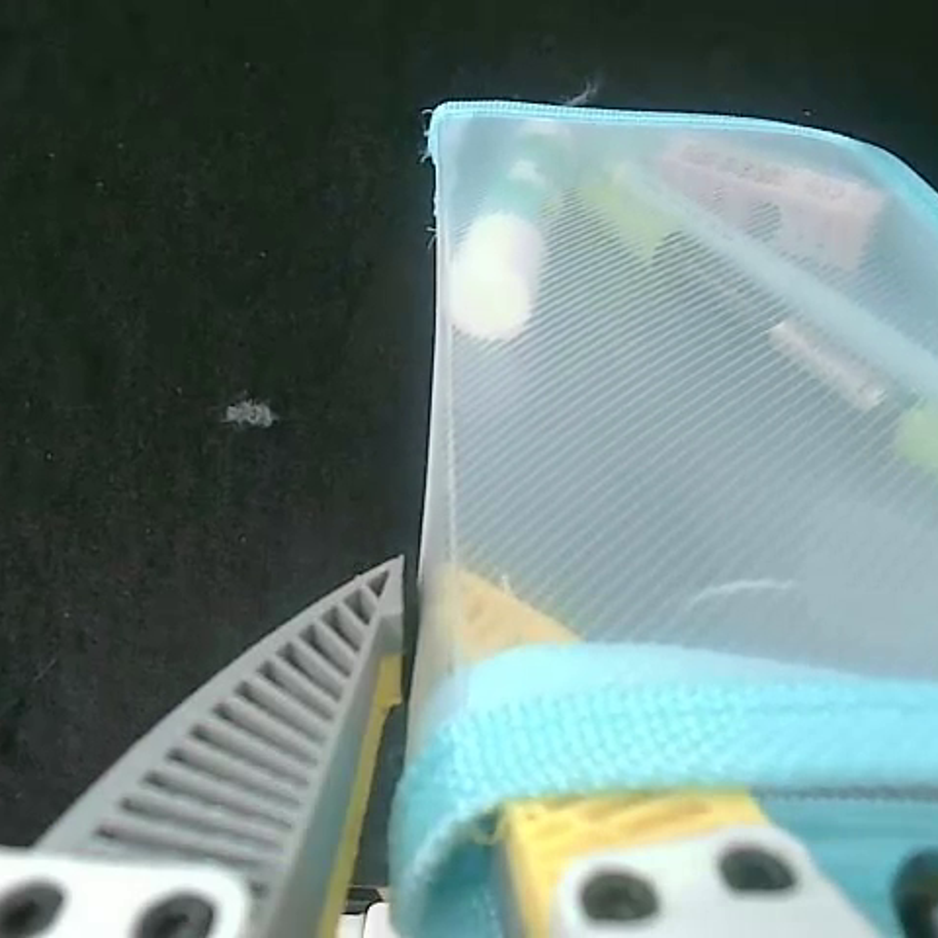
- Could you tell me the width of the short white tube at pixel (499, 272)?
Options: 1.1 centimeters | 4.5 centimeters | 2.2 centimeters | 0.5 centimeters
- 2.2 centimeters
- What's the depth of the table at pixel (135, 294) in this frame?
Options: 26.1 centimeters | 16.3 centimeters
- 26.1 centimeters
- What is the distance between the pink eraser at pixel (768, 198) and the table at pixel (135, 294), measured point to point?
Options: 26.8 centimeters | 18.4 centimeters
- 18.4 centimeters
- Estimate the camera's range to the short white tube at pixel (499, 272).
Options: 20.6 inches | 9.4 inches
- 9.4 inches
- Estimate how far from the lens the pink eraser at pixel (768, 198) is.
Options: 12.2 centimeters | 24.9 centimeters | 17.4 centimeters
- 24.9 centimeters
